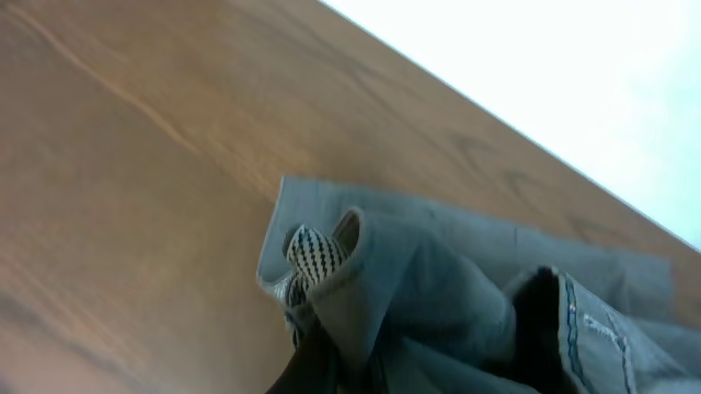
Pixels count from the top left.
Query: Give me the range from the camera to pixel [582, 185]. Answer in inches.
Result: 21.0 in.
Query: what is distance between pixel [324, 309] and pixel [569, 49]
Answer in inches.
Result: 20.2 in.
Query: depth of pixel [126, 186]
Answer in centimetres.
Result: 33.9 cm.
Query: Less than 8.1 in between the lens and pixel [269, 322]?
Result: Nope.
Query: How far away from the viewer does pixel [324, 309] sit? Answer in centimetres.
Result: 8.1 cm.
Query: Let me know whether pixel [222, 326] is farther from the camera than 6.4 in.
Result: Yep.
